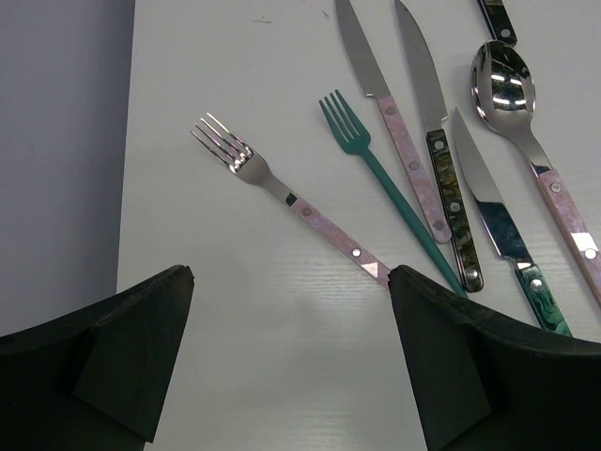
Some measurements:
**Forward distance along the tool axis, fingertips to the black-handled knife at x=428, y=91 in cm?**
16.9 cm

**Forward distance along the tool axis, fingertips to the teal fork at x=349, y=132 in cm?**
15.0 cm

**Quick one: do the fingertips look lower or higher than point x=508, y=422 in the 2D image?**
higher

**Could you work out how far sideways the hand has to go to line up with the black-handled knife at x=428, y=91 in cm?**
right: 9.9 cm

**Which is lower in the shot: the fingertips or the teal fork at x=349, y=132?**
the fingertips

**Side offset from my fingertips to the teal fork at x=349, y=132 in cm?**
right: 4.1 cm

